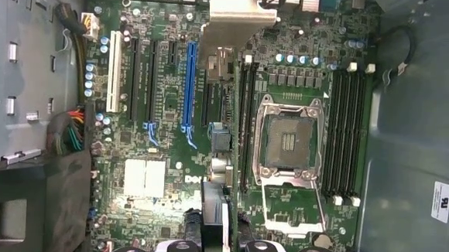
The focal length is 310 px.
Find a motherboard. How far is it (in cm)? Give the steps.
Pixel: (153, 140)
Endpoints: (97, 120), (367, 127)
Span in the image = sqrt((367 - 97)^2 + (127 - 120)^2) = 270 px
True span: about 30.2 cm
Distance = focal length * true span / span in the image = 310 * 30.2 / 270 = 34.7 cm
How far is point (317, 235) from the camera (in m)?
0.350
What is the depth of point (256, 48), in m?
0.337
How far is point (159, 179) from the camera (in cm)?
33.9
